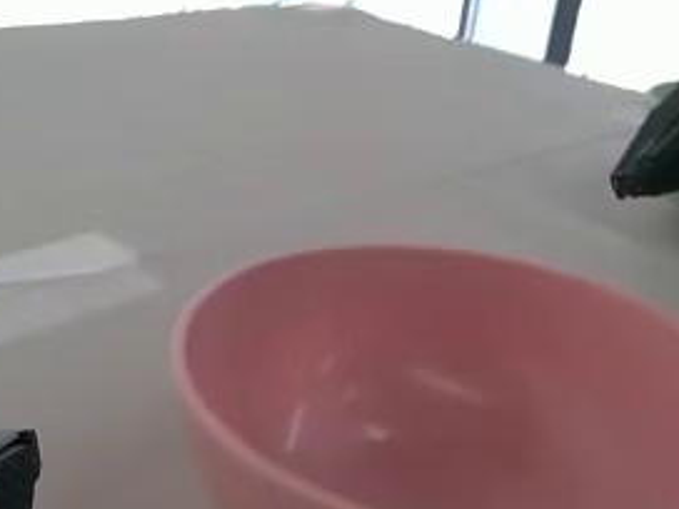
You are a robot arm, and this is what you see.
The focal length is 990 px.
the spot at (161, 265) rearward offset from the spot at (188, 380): 19 centimeters
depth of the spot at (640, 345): 27 centimeters
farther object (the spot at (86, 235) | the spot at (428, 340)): the spot at (86, 235)
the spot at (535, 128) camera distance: 70 centimeters
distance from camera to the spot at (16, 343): 34 centimeters
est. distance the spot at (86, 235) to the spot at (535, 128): 37 centimeters
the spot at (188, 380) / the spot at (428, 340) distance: 10 centimeters
